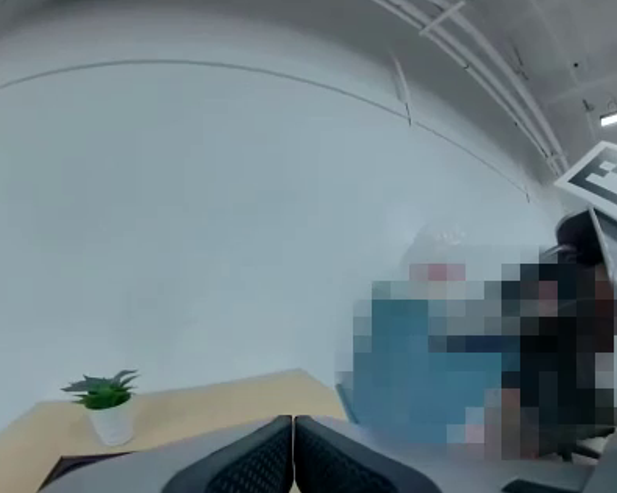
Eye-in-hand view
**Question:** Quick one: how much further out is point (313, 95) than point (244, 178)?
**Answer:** About 26.0 cm

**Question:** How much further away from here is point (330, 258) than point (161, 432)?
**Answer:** About 63.0 cm

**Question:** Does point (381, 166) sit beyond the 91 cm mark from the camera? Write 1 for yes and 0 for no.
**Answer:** 1

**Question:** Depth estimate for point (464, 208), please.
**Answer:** About 158.3 cm

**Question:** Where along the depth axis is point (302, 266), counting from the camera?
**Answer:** About 92.7 cm

